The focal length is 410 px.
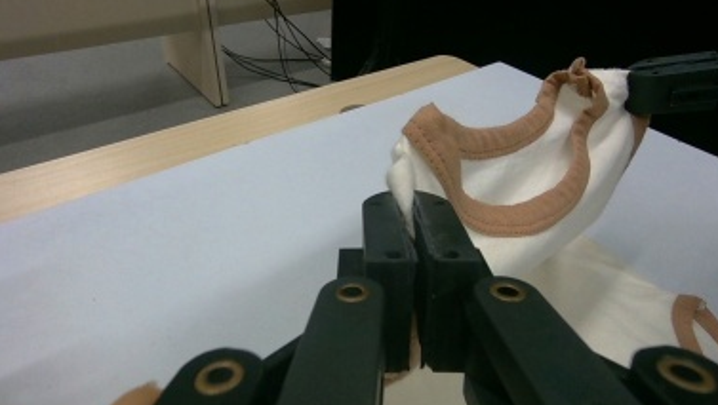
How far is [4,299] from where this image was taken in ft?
0.83

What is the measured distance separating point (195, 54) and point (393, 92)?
1472 millimetres

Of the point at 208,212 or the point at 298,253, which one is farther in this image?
the point at 208,212

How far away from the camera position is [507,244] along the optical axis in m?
0.16

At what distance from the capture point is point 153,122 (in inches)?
64.96

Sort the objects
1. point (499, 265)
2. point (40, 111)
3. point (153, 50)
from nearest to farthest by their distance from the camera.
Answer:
point (499, 265), point (40, 111), point (153, 50)

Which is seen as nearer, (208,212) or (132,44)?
(208,212)

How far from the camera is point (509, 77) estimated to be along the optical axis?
55.8 cm

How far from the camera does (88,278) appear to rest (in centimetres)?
26.8

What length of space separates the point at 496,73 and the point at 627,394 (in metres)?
0.57

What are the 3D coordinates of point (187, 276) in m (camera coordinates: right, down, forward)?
(-0.112, 0.049, 0.273)

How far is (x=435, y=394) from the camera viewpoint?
224 millimetres

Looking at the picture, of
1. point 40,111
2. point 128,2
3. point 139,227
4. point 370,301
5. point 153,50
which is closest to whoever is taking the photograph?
point 370,301

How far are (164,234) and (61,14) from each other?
1.39 meters

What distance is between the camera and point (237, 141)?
434 mm

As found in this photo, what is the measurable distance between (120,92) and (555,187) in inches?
80.87

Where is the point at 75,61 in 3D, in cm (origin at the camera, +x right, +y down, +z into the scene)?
(-137.2, -68.3, 201.1)

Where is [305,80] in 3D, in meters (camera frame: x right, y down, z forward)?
(-0.253, -0.582, 1.975)

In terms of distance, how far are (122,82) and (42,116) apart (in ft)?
1.22

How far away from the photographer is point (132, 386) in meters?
0.22

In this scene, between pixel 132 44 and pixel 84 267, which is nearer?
pixel 84 267

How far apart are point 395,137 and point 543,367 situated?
0.38 m

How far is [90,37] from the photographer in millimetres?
1361
